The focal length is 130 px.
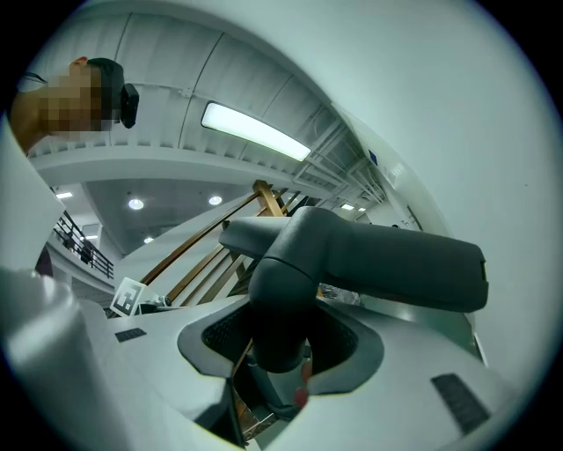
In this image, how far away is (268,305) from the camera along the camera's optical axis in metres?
0.08

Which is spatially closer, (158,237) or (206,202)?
(158,237)

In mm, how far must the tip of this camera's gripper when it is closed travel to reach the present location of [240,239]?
59

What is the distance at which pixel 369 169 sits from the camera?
238.8 cm

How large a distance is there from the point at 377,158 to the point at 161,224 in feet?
11.30

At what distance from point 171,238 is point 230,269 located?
184.6 centimetres

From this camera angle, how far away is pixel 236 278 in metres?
2.30

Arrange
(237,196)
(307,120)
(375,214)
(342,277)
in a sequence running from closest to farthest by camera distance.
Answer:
(342,277)
(307,120)
(237,196)
(375,214)

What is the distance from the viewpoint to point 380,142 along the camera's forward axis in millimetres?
736

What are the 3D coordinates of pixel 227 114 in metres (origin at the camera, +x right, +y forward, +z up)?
(-0.404, 0.772, 0.849)

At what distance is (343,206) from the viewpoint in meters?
3.97

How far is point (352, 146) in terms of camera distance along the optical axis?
1818 mm

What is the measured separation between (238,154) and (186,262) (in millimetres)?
1860

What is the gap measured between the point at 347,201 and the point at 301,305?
14.910 feet

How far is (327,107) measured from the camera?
123.9 cm

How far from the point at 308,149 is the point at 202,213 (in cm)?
235.9

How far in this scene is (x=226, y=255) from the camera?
2.41m

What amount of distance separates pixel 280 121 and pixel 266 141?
1.357 ft

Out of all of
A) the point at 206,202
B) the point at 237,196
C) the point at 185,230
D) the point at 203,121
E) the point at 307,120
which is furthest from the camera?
the point at 237,196

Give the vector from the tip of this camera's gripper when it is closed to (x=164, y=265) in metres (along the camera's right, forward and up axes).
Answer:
(-0.749, 0.569, -0.182)

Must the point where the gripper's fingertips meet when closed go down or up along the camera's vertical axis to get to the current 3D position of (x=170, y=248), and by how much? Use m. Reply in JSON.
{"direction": "down", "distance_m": 0.282}

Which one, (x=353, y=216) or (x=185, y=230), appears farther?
(x=353, y=216)

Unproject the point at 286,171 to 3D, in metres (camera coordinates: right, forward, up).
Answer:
(0.076, 2.085, 0.947)

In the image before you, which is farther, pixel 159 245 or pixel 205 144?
pixel 159 245

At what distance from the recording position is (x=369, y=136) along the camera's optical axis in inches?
33.52

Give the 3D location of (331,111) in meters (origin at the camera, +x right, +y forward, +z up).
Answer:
(0.612, 1.275, 1.453)

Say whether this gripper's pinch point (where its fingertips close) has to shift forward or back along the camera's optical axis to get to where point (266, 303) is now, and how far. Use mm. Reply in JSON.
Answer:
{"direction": "back", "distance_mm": 26}
